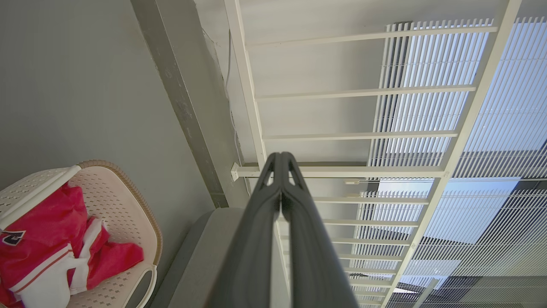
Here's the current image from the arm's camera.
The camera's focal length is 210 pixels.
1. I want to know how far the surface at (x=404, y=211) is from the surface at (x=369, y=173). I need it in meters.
I'd say 0.399 meters.
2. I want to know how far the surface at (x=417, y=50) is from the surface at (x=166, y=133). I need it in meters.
I'd say 0.953 meters.
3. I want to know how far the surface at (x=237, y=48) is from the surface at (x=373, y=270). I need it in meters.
I'd say 1.571 meters.
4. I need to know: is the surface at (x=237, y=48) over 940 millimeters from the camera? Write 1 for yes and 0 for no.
0
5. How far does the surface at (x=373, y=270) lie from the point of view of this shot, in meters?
The surface at (x=373, y=270) sits about 1.382 meters away.
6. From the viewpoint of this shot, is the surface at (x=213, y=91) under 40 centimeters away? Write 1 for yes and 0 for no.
0
